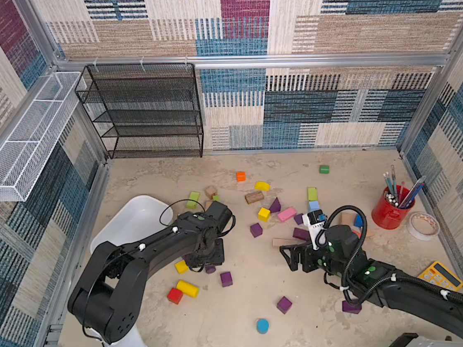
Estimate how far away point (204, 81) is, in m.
1.03
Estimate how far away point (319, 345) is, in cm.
80.1
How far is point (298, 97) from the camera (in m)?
1.09
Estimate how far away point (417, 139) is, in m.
1.19
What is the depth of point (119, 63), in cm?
93.9
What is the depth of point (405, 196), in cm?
96.5
